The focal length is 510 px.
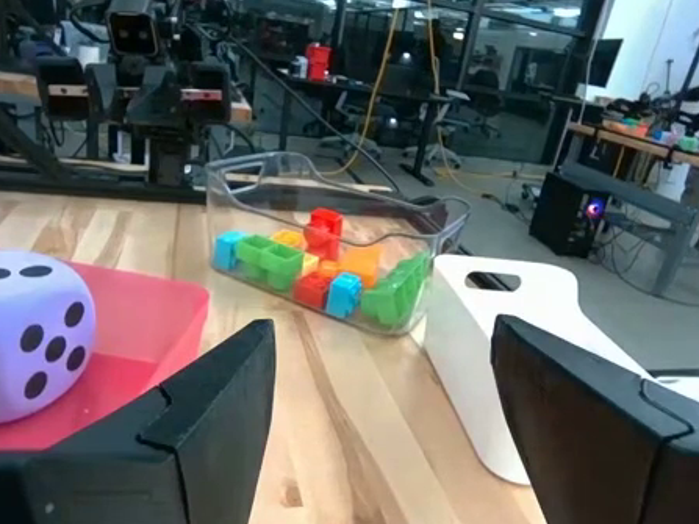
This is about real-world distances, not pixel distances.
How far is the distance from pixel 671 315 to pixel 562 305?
2.828 metres

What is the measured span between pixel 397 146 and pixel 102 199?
4358 mm

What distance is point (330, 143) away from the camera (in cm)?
470.1

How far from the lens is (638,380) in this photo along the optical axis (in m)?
0.075

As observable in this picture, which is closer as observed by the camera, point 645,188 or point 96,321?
point 96,321

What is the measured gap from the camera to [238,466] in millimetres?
80

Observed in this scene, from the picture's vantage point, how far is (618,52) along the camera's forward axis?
3726 mm

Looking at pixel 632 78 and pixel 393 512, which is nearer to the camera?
pixel 393 512

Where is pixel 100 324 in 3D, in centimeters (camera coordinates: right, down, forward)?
(-18.1, 4.5, 36.9)

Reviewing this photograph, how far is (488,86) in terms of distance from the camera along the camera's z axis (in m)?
4.917

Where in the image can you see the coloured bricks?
(316,271)

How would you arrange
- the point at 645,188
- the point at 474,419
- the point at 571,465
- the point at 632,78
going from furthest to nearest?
the point at 632,78
the point at 645,188
the point at 474,419
the point at 571,465

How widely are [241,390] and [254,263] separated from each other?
0.438 m

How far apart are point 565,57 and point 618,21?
1.090 meters

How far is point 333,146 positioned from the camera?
4712mm

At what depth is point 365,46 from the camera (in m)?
4.385

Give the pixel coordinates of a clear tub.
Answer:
(435, 238)

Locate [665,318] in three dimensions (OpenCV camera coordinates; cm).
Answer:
(170.0, 30.2, 274.3)

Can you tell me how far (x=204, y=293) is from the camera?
35.3 cm
